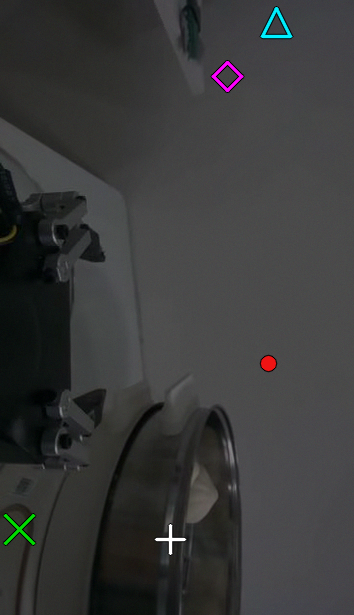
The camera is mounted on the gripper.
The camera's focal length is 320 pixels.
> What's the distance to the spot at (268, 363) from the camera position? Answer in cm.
About 63.2 cm.
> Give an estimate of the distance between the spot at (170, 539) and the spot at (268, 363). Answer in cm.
About 43.9 cm.
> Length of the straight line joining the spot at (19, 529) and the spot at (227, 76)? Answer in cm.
About 79.1 cm.
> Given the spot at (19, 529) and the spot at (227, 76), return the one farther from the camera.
The spot at (227, 76).
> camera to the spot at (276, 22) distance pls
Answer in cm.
About 60.4 cm.
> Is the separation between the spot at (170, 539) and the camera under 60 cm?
Yes.
